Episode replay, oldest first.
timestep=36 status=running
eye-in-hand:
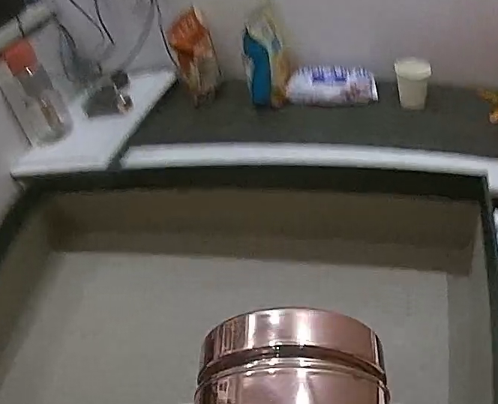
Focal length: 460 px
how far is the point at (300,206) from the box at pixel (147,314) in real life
4.1 in
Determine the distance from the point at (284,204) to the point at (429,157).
Straight line: 25.0 in.
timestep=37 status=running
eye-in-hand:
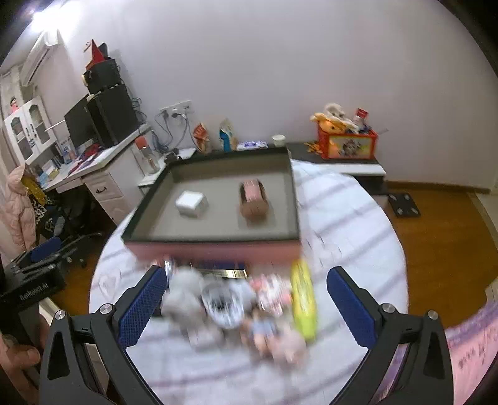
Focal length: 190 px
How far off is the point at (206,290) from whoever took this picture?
The depth is 7.6 in.
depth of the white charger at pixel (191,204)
The white charger at pixel (191,204) sits about 13.6 in away.
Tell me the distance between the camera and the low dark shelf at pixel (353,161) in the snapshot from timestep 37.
The camera is 36.5 in from the low dark shelf at pixel (353,161) in the snapshot from timestep 37.
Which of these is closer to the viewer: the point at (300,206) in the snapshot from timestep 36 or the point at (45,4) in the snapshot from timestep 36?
Looks like the point at (300,206) in the snapshot from timestep 36.
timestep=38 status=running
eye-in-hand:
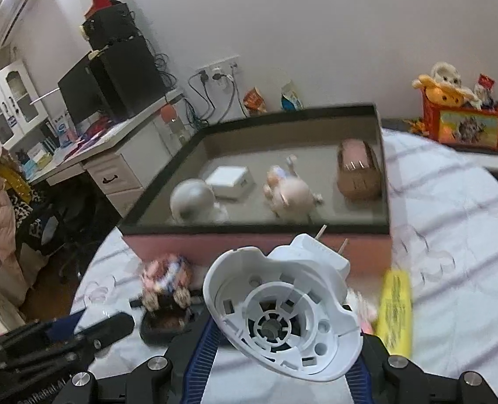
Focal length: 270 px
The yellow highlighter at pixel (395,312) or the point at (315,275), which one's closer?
Looks like the point at (315,275).
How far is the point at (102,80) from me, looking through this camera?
40.4 in, roughly.
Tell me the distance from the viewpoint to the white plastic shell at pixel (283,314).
Its depth is about 3.9 in.
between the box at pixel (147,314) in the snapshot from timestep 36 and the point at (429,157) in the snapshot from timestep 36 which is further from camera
It's the point at (429,157) in the snapshot from timestep 36.
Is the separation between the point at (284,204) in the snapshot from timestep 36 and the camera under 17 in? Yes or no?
yes
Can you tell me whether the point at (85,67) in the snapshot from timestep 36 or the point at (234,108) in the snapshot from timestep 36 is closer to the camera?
The closer one is the point at (234,108) in the snapshot from timestep 36.
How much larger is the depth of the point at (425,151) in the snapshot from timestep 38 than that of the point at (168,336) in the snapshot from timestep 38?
Roughly 3.6 in farther from the camera.
